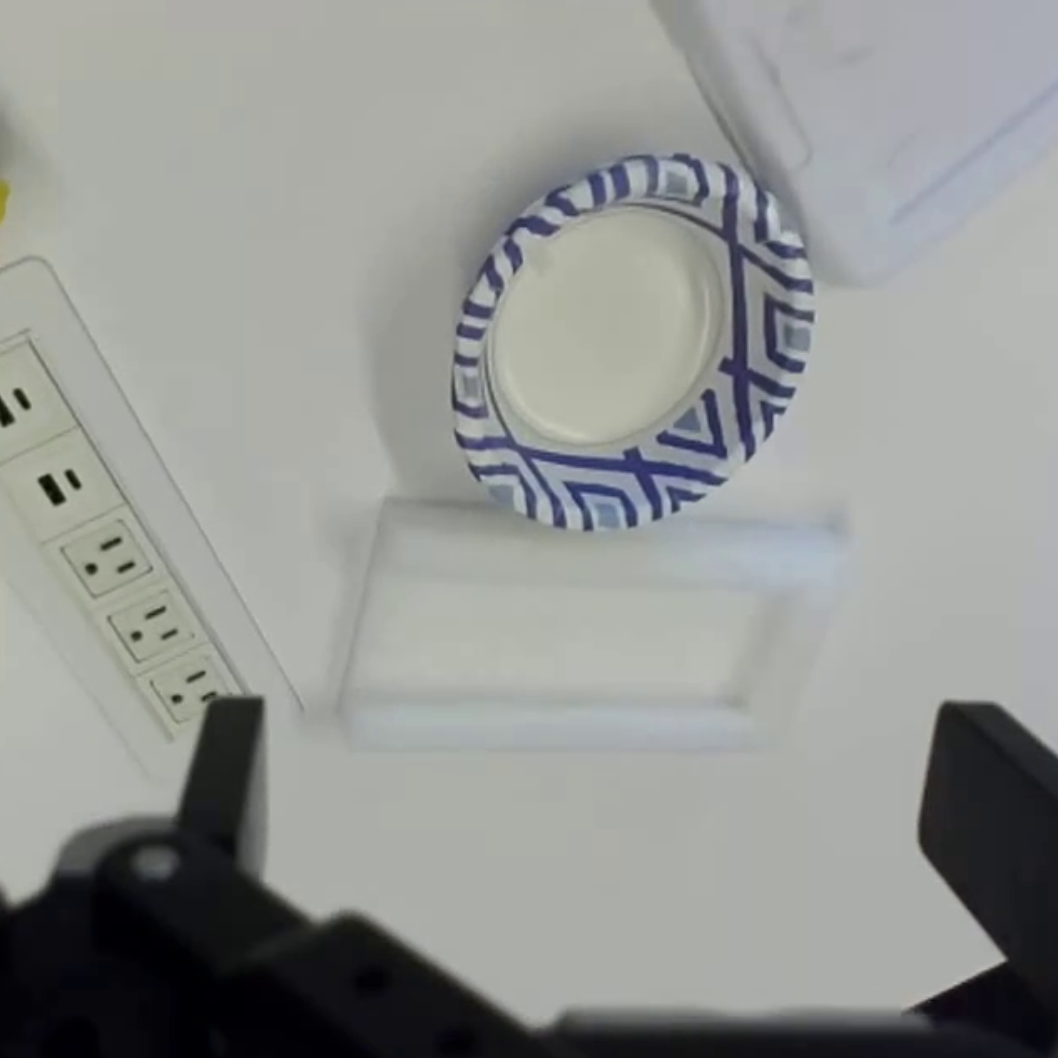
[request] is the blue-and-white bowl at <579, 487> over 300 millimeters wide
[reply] no
